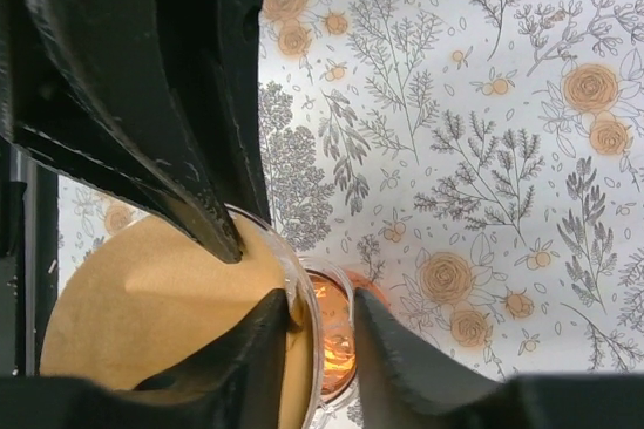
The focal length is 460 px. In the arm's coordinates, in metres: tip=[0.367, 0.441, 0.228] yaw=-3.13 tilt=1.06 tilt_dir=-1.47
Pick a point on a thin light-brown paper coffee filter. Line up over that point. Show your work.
Thin light-brown paper coffee filter: pixel (149, 299)
Spot straight below the gripper: (317, 302)
Offset right in the picture: about -0.069 m
Offset up in the picture: about 0.003 m
Picture right, in the arm's axes = (cos(yaw), sin(yaw)) = (cos(-3.13), sin(-3.13)) = (-1.000, -0.012)
Picture up, in the arm's axes = (-sin(yaw), cos(yaw)) = (0.012, -1.000)
Move = offset right * picture right + offset up * picture up = -0.069 * (-1.000, -0.012) + 0.003 * (0.012, -1.000) = (0.069, -0.002) m
Goal = tip + move = (0.367, 0.441) + (0.069, -0.002) = (0.436, 0.439) m
Length of the move = sqrt(0.069^2 + (-0.002)^2) = 0.069 m
Lined up to begin with (within 0.02 m)? 0.069 >= 0.02, so no
